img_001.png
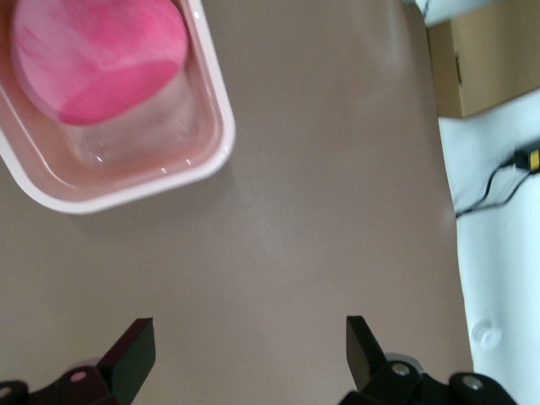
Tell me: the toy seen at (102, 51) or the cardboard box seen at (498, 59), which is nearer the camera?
toy
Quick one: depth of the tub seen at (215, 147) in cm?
38.6
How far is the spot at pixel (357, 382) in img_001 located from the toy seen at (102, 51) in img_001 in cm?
37.1
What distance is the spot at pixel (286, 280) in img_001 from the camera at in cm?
60.9
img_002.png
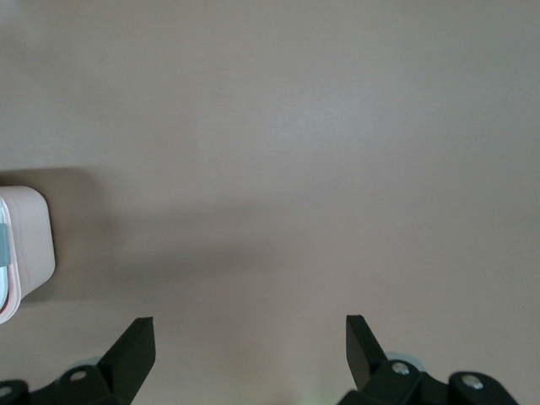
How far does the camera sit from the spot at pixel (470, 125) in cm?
61.5
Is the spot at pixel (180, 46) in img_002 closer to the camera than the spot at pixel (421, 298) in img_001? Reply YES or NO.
YES
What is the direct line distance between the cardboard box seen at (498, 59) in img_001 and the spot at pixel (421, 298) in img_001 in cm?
47.8
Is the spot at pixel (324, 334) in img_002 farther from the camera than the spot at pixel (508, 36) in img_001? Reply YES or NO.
YES
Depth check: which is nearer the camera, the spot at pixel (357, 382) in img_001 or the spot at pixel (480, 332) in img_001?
spot at pixel (357, 382) in img_001
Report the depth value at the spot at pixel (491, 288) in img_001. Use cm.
75.4
